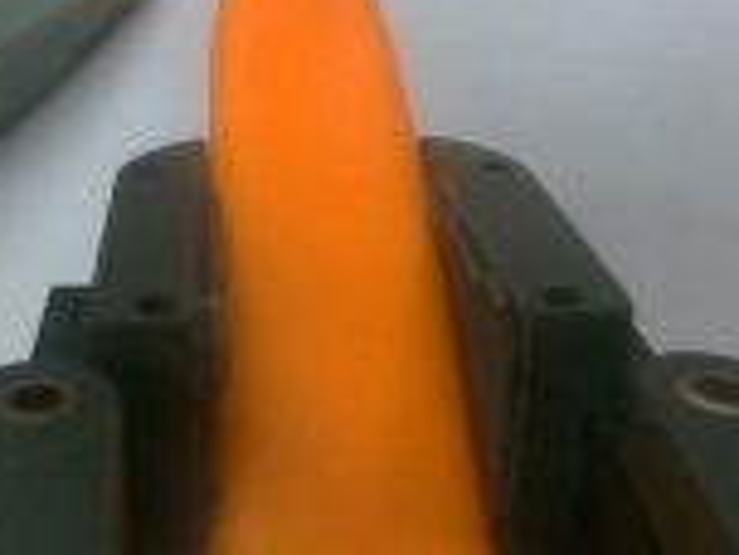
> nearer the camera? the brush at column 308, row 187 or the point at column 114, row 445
the point at column 114, row 445
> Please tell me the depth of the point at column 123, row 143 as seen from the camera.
22.1 centimeters
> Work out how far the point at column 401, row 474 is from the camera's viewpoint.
8.0 centimeters
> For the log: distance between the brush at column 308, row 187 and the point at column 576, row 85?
11.4 centimeters
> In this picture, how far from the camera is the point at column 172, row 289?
7.8 centimeters
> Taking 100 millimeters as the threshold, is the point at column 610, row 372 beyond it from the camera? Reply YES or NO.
NO
